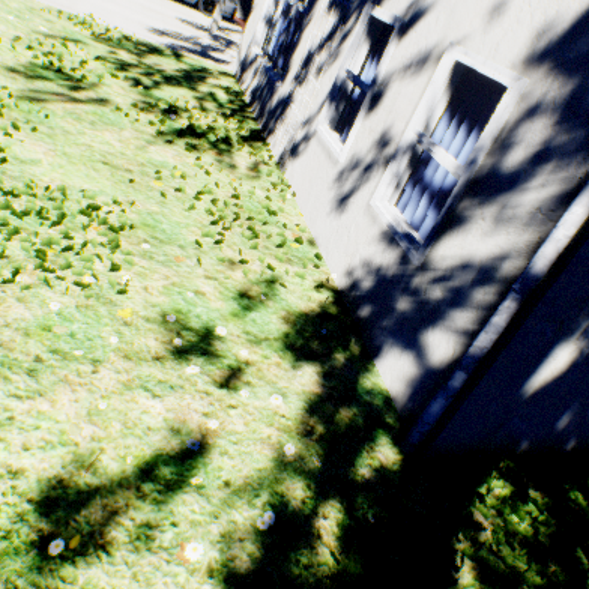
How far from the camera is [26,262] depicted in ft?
12.3

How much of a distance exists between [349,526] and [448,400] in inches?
39.6

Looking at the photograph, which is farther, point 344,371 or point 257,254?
point 257,254

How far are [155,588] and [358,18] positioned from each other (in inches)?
225

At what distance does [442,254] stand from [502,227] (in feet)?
1.97

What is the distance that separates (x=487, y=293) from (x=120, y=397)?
2427 millimetres

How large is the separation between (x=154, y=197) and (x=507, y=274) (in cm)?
368

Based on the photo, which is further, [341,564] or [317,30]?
[317,30]

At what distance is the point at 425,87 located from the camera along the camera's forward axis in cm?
404

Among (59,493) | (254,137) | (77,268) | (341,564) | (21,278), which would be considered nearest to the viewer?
(59,493)

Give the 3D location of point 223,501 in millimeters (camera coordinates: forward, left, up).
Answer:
(2843, 373, -1122)

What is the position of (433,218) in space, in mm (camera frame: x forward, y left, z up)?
(4212, -1274, 696)

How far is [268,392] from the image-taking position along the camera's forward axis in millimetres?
3577

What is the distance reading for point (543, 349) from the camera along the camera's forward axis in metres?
3.09

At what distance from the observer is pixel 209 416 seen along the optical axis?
3.24 meters

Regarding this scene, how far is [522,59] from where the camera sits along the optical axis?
305 centimetres

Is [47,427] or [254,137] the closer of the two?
[47,427]

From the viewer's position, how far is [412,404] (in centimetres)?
375

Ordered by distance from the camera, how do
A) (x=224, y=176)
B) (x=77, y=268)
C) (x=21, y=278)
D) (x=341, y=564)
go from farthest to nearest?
(x=224, y=176), (x=77, y=268), (x=21, y=278), (x=341, y=564)

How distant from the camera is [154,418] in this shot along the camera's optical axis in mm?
3101

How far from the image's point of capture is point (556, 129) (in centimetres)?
275

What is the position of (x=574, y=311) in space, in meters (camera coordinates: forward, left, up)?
(2.91, -1.79, -0.11)

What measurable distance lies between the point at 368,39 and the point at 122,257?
3.80 meters
